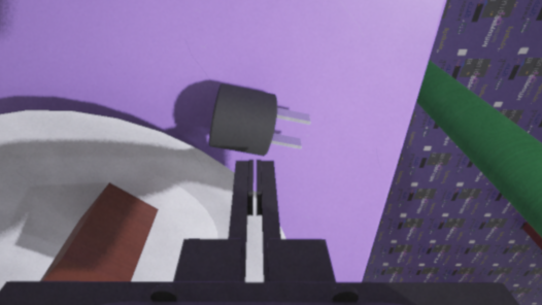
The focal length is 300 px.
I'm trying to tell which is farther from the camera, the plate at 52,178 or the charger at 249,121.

The plate

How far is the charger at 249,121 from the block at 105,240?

9.1 cm

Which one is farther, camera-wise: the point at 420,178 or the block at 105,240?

The point at 420,178

